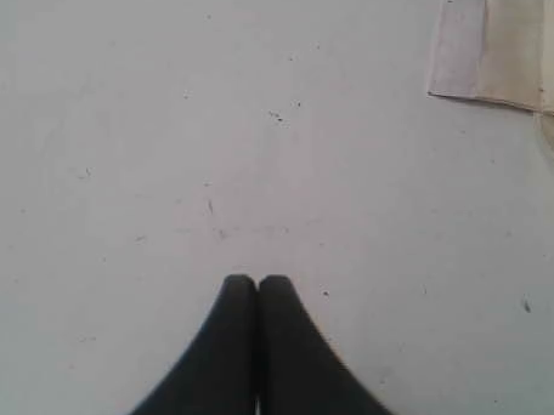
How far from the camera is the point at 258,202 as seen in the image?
254 millimetres

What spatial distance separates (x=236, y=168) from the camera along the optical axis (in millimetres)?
269

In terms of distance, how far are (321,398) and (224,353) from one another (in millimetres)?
17

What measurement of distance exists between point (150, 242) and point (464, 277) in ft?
0.406

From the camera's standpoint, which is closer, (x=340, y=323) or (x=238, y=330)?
(x=238, y=330)

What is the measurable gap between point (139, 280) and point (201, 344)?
0.151m

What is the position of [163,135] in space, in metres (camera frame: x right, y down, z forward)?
(-0.054, -0.034, 0.279)

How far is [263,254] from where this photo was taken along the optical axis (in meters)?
0.239

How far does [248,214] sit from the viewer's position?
250mm

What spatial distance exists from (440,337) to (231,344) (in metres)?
0.147

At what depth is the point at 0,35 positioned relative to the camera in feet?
1.027

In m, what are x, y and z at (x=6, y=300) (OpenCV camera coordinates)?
(-0.103, 0.035, 0.228)

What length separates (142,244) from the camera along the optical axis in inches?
9.63

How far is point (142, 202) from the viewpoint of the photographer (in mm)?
256

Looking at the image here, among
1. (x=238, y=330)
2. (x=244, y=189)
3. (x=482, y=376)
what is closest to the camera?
(x=238, y=330)

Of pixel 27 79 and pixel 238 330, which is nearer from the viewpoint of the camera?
pixel 238 330

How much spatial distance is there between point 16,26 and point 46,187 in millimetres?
118

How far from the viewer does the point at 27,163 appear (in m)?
0.264

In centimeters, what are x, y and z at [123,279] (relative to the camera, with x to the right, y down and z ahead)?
(-6.0, 2.8, 23.5)

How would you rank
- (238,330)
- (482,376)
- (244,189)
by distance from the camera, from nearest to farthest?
(238,330) → (482,376) → (244,189)

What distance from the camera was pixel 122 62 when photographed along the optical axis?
30.4 cm

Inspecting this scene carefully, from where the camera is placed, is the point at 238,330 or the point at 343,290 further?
the point at 343,290

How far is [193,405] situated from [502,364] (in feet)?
0.548
